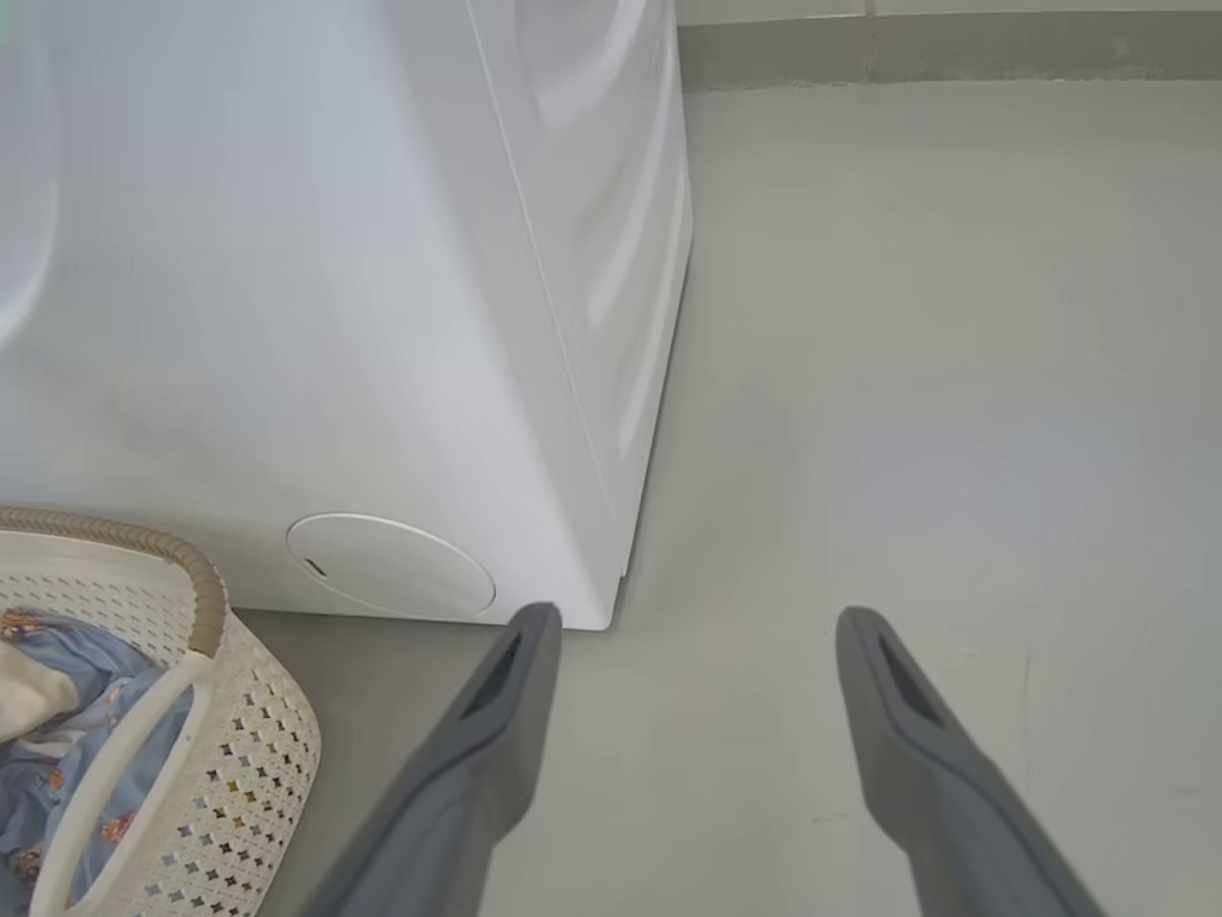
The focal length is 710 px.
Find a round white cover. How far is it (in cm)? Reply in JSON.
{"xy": [391, 567], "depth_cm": 34.6}
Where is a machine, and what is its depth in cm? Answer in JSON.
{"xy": [265, 286], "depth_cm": 21.1}
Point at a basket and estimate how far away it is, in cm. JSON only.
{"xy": [222, 839], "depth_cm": 29.1}
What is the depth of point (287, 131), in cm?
16.9
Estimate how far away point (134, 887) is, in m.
0.246
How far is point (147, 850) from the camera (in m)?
0.249
